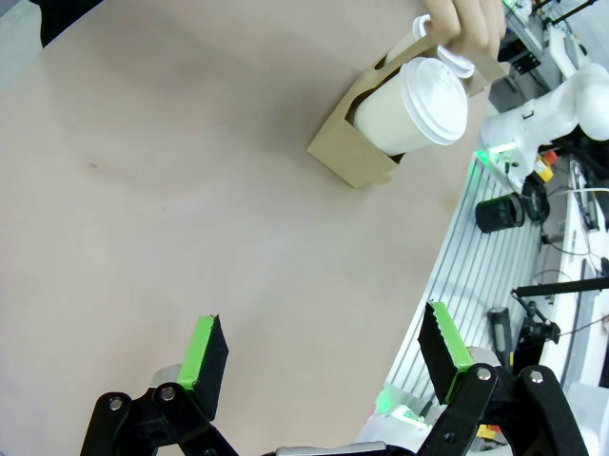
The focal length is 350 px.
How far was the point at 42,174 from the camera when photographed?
28.6cm

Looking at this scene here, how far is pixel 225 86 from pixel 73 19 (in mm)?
243

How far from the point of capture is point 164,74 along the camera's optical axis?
1.182ft

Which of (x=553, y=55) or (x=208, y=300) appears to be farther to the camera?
(x=553, y=55)

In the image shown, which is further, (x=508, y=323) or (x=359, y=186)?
(x=508, y=323)

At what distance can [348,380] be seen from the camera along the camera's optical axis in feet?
1.299

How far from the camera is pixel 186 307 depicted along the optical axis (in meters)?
0.333

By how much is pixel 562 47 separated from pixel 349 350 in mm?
1682

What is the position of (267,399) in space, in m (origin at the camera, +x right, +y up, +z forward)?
(-0.040, -0.184, 0.350)

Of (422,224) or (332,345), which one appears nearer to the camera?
(332,345)

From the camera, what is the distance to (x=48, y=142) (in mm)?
292

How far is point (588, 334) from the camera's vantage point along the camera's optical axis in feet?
2.544

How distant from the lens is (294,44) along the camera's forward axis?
0.446 metres

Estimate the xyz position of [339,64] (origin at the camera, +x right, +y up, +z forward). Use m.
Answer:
(0.053, 0.254, 0.474)

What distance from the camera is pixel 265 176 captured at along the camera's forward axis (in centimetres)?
39.5

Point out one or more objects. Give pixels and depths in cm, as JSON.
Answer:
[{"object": "cup", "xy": [414, 105], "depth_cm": 28.0}, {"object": "carrier", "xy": [347, 157], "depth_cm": 39.0}]

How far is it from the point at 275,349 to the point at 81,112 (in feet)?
1.130

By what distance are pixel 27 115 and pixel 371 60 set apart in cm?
49.9
